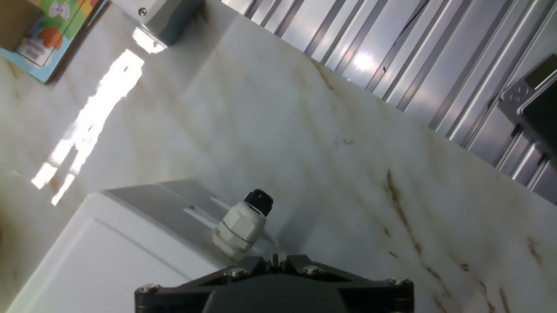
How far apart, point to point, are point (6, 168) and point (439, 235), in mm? Roughly 480 millimetres.
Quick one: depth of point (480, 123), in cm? Roughly 42.9 centimetres.
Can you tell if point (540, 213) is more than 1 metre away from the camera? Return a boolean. False
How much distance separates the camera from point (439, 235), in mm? Roughly 423 millimetres.
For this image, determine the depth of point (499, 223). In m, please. Roughly 0.422 metres.
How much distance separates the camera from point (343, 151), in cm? Roughly 43.0 centimetres.
